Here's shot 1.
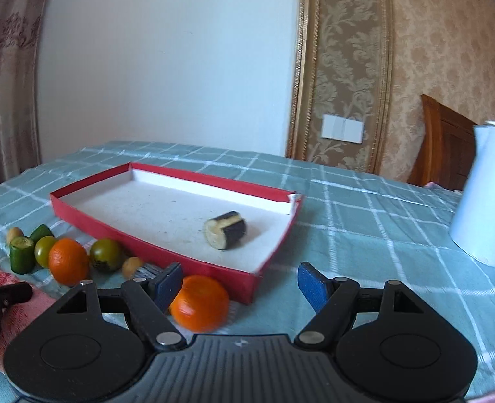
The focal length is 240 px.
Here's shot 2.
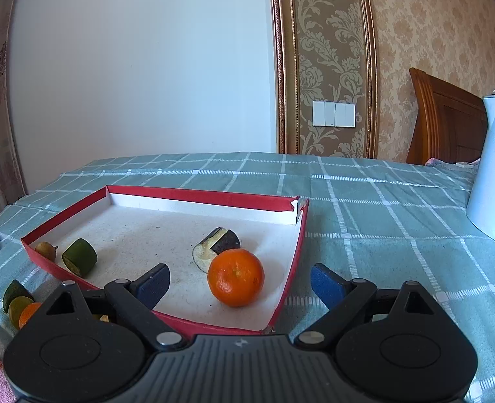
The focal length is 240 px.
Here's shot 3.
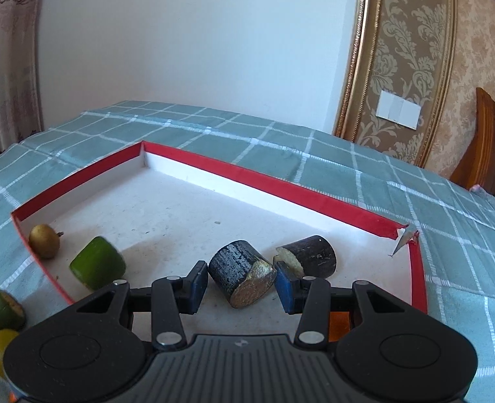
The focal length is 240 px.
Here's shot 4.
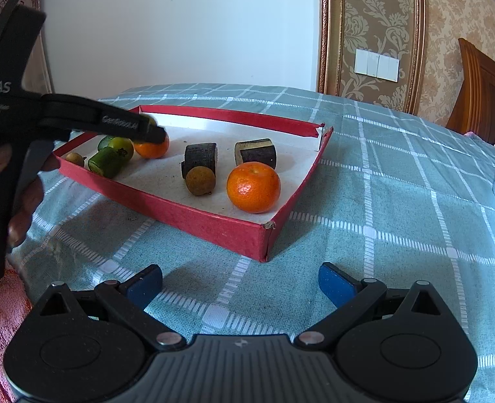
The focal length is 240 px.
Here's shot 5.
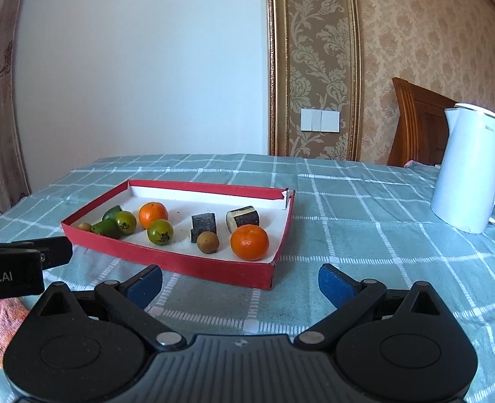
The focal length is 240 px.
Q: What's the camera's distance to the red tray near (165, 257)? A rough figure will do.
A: 24 centimetres
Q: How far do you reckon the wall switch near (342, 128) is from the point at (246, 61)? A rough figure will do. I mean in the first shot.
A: 46 centimetres
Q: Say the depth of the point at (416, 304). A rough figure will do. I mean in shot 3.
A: 13 centimetres
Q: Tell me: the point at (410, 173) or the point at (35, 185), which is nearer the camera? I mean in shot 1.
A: The point at (35, 185)
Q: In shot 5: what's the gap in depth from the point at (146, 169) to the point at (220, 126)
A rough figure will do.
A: 35 centimetres
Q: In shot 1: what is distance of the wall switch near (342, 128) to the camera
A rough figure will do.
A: 87 centimetres
